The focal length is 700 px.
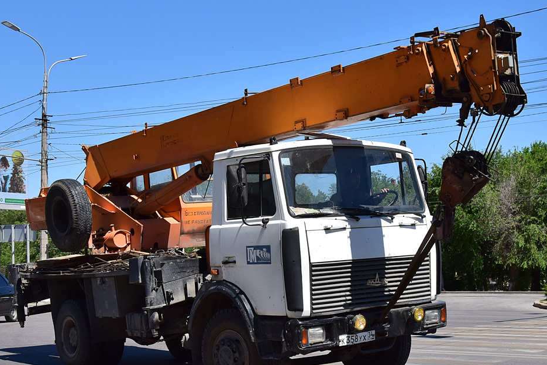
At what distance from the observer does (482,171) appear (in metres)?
7.36

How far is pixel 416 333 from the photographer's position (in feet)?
25.5

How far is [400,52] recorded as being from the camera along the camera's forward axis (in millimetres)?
7754

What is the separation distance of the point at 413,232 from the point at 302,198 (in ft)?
4.76

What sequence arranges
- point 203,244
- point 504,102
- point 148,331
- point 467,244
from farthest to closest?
point 467,244 → point 203,244 → point 148,331 → point 504,102

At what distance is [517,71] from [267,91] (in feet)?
10.5

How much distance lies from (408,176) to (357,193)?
858mm

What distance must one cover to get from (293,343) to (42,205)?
6.62 metres

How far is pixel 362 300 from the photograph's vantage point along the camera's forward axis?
24.3 ft

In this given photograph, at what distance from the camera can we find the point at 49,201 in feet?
36.8

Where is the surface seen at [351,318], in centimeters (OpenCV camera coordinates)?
(80, 139, 715)

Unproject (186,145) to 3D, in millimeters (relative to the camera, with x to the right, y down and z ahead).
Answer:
(-1261, -545, 10280)

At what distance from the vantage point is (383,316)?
741 cm

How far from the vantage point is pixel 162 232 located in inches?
418

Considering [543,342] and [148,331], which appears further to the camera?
[543,342]

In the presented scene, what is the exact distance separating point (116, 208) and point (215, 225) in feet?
10.6

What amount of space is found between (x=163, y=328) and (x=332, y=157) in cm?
317

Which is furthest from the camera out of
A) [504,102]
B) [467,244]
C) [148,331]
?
[467,244]

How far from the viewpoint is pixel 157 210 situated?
1072 centimetres

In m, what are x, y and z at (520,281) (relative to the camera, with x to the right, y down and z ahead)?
(15.59, 6.24, 44.00)

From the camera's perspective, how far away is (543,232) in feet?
128

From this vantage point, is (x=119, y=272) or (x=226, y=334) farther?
(x=119, y=272)

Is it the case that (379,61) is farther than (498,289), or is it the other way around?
(498,289)
